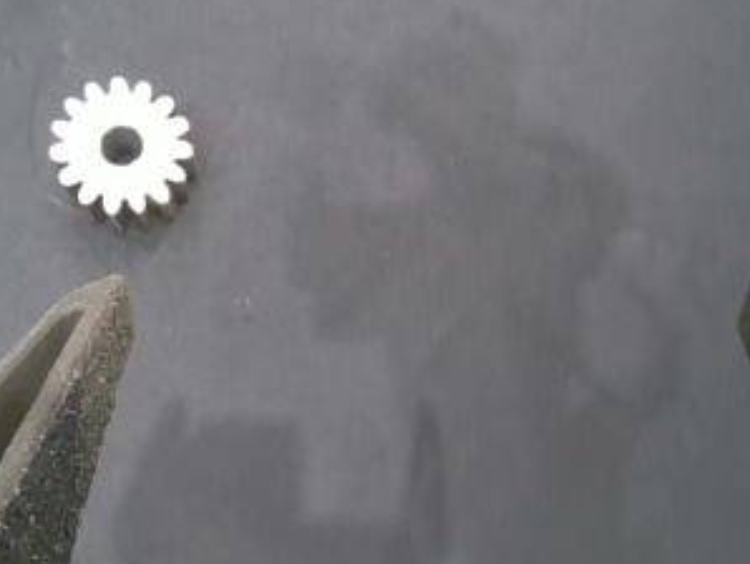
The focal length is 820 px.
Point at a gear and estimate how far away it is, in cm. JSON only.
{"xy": [124, 149], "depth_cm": 31.6}
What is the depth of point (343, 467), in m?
0.329
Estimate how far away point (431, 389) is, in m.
0.335
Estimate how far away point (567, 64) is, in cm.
35.3
